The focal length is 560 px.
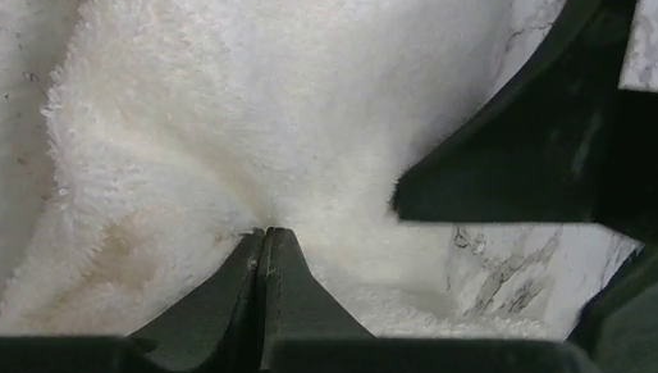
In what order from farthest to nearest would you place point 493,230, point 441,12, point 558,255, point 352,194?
point 558,255, point 493,230, point 441,12, point 352,194

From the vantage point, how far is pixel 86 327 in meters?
0.109

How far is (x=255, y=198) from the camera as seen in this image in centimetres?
13.8

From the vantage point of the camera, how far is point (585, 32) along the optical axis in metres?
0.181

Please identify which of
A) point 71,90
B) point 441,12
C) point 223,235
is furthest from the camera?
point 441,12

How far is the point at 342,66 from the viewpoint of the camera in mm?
154

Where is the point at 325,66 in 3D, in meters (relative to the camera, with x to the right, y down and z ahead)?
(-0.001, -0.033, 0.150)

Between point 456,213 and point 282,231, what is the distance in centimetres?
7.3

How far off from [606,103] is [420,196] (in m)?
0.071

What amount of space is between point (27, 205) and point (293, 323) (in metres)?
0.067

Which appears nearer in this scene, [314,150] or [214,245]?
[214,245]

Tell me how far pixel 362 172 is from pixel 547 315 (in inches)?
8.44

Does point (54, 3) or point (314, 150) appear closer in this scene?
point (54, 3)

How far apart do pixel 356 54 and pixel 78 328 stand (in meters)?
0.101

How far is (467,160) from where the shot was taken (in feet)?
0.600

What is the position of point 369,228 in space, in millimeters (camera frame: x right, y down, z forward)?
(12, 13, 172)

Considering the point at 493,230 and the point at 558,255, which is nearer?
the point at 493,230

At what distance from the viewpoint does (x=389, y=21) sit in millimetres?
167

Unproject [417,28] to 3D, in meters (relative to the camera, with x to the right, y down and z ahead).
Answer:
(0.028, -0.050, 0.177)

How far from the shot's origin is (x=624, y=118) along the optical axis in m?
0.193

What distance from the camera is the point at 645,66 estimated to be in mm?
398

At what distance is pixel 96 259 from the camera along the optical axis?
11.1cm

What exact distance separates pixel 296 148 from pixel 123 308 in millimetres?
59
